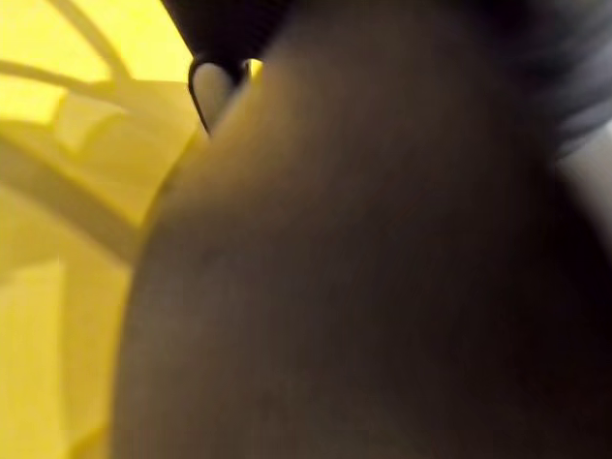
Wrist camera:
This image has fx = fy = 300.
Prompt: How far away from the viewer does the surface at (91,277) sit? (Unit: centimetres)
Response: 7.7 cm.

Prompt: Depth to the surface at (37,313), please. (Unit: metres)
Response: It's roughly 0.063 m from the lens.

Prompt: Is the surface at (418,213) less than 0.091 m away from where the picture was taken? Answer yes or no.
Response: yes

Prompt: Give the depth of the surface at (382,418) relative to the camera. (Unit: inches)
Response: Maybe 2.3 in.

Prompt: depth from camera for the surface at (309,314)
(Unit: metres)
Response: Looks like 0.087 m.

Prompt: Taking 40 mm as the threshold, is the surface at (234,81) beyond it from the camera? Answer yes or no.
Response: yes

